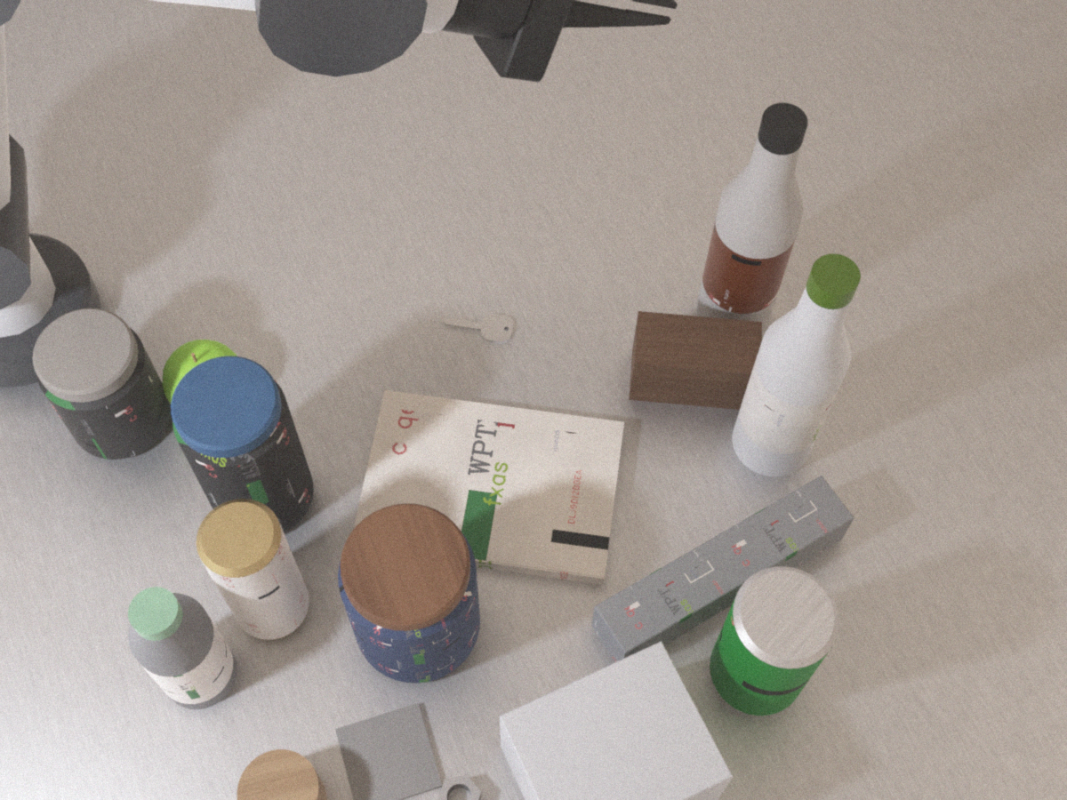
Would you say the point at x=557, y=102 or the bottle at x=756, y=224 is farther from the camera? Tell me briefly.
Answer: The point at x=557, y=102, I'd say.
Would you say the point at x=285, y=44 or the tile at x=389, y=756 is farther from the camera? Tell me briefly.
Answer: The tile at x=389, y=756, I'd say.
how far away is the jar at x=101, y=383 from the camera in this shot
Tell me briefly.
Answer: 0.90 meters or so.
the depth at the can at x=253, y=568? Tell me briefly.
Answer: Looks like 0.81 meters.
Is the point at x=213, y=668 out past 1 meter from the camera? (Y/N)
Answer: N.
What depth does the camera see the point at x=670, y=634 at? Tell me briefly.
Answer: It's 0.91 meters away.
How far away does the point at x=55, y=248 sit from the point where this was shot? Tell me briefly.
Answer: Maybe 1.04 meters.
Checking: how far is the point at x=385, y=569 from my camera right now? Tell me briefly.
Answer: Maybe 0.82 meters.
